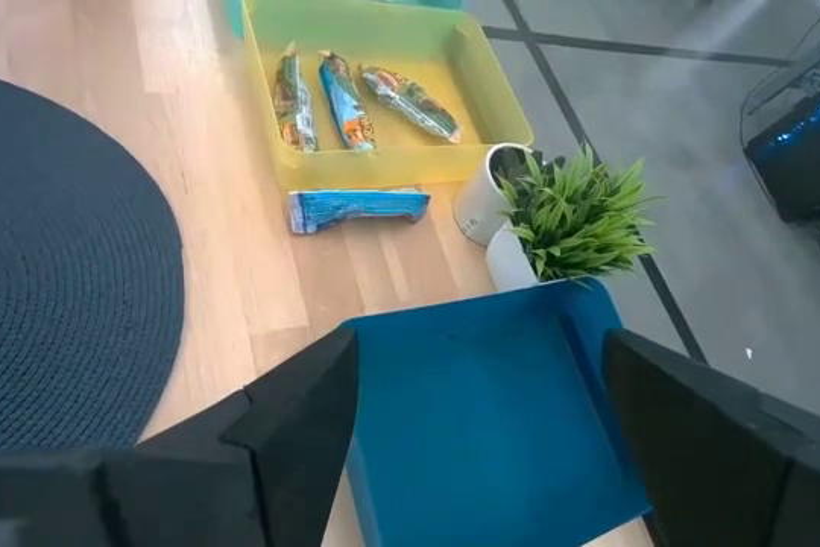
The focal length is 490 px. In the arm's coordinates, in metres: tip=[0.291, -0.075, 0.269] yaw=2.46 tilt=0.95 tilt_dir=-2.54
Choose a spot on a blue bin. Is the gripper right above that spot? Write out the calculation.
Blue bin: pixel (489, 464)
Where the gripper would land: (291, 493)
Gap right in the image ≈ 0.155 m
Gap up in the image ≈ 0.028 m
Image right, in the arm's axes = (cos(yaw), sin(yaw)) = (cos(2.46), sin(2.46)) = (-0.777, 0.630)
Image up, in the arm's axes = (-sin(yaw), cos(yaw)) = (-0.630, -0.777)
Move = gap right × image right + gap up × image up = 0.155 × (-0.777, 0.630) + 0.028 × (-0.630, -0.777) = (-0.138, 0.076) m
Target = tip + move = (0.291, -0.075) + (-0.138, 0.076) = (0.153, 0.001) m
Distance to move = √((-0.138)² + 0.076²) = 0.158 m
Lined up (within 0.02 m)? 0.158 ≥ 0.02, so no
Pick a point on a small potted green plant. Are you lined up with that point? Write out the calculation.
Small potted green plant: pixel (567, 236)
Where the gripper would land: (291, 493)
Gap right in the image ≈ 0.175 m
Gap up in the image ≈ 0.183 m
Image right, in the arm's axes = (cos(yaw), sin(yaw)) = (cos(2.46), sin(2.46)) = (-0.777, 0.630)
Image up, in the arm's axes = (-sin(yaw), cos(yaw)) = (-0.630, -0.777)
Move = gap right × image right + gap up × image up = 0.175 × (-0.777, 0.630) + 0.183 × (-0.630, -0.777) = (-0.251, -0.032) m
Target = tip + move = (0.291, -0.075) + (-0.251, -0.032) = (0.040, -0.107) m
Distance to move = √((-0.251)² + (-0.032)²) = 0.253 m
Lined up (within 0.02 m)? 0.253 ≥ 0.02, so no
